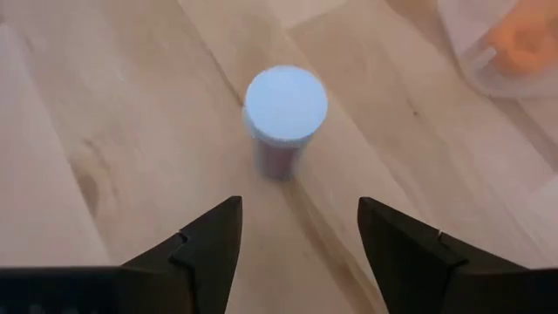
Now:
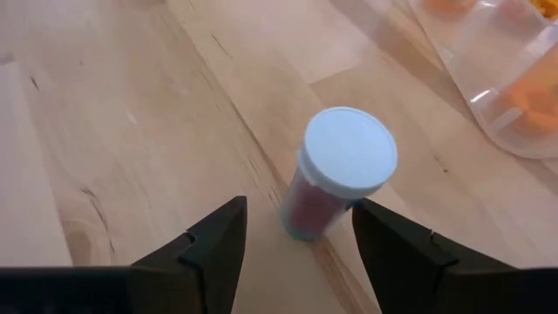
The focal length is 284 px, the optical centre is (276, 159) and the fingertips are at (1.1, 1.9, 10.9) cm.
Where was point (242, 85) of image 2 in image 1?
[221, 35]
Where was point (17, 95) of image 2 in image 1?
[17, 58]
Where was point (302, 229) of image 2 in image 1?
[271, 171]
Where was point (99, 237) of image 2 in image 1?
[104, 181]
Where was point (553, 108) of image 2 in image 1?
[539, 45]
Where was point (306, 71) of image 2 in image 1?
[285, 15]
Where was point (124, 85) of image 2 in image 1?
[110, 42]
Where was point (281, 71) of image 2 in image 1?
[259, 16]
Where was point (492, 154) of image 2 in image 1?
[466, 95]
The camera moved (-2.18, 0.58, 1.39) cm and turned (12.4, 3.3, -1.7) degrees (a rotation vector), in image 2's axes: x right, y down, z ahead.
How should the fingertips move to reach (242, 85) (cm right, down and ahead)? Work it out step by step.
In image 1: (221, 35)
Lens distortion: small
Corrected for the turn = (221, 35) rotated by (-12.4, -3.3, 1.7) degrees = (211, 100)
Parallax in x = 211 − 242 = -31 px
Pixels from centre = 211 − 276 = -65 px
Depth = (focal length × move right − pixels from centre × move ahead) ÷ parallax = (284 × (-2.18) − (-65) × 1.39) ÷ (-31) = (-619.12 − (-90.35)) ÷ (-31) = -528.77 ÷ (-31) = 17.1 cm
Right of the camera = (x − centre x) × depth ÷ focal length = (242 − 276) × 17.1 ÷ 284 = -2.0 cm
Down from the camera = (y − centre y) × depth ÷ focal length = (85 − 159) × 17.1 ÷ 284 = -4.5 cm
From the fingertips = (right, down, depth) − fingertips = (-2.0, -4.5, 17.1) − (1.1, 1.9, 10.9) = (-3.1, -6.4, 6.2) cm
Between the fingers? no
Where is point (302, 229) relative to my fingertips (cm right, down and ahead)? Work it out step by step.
In image 1: (271, 171)
Lens distortion: small
Corrected for the turn = (271, 171) rotated by (-12.4, -3.3, 1.7) degrees = (253, 234)
Parallax in x = 253 − 302 = -49 px
Pixels from centre = 253 − 276 = -23 px
Depth = (focal length × move right − pixels from centre × move ahead) ÷ parallax = (284 × (-2.18) − (-23) × 1.39) ÷ (-49) = (-619.12 − (-31.97)) ÷ (-49) = -587.15 ÷ (-49) = 12.0 cm
Right of the camera = (x − centre x) × depth ÷ focal length = (302 − 276) × 12.0 ÷ 284 = 1.1 cm
Down from the camera = (y − centre y) × depth ÷ focal length = (229 − 159) × 12.0 ÷ 284 = 3.0 cm
From the fingertips = (right, down, depth) − fingertips = (1.1, 3.0, 12.0) − (1.1, 1.9, 10.9) = (0.0, 1.1, 1.1) cm
Between the fingers? maybe
